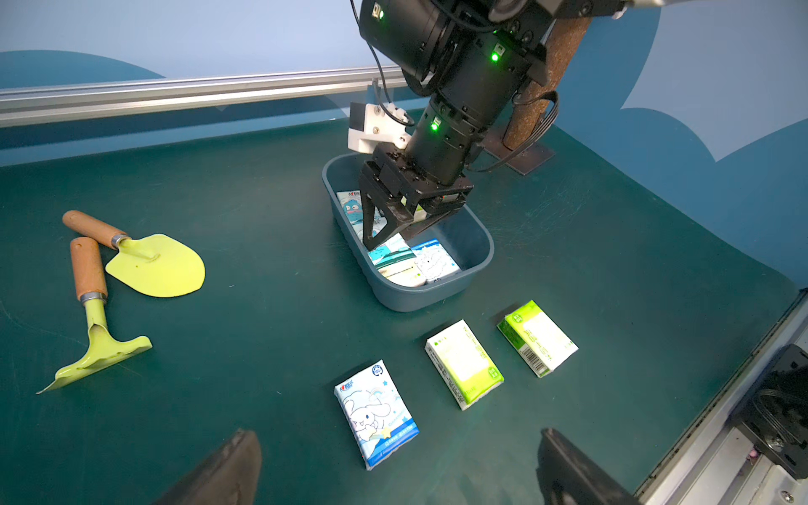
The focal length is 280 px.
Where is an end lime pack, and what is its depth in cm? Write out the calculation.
Position in the image: (528, 328)
Endpoints: (519, 352), (553, 322)
Size in pixels = √((553 - 519)² + (352 - 322)²) = 45 px
True size ≈ 5.3 cm
Depth = focal length · true size / size in pixels = 280 · 5.3 / 45 = 33.0 cm
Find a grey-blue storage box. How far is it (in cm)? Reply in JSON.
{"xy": [467, 240], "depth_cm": 38.8}
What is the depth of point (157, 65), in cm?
42.5
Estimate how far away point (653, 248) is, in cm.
47.2
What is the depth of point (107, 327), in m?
0.28
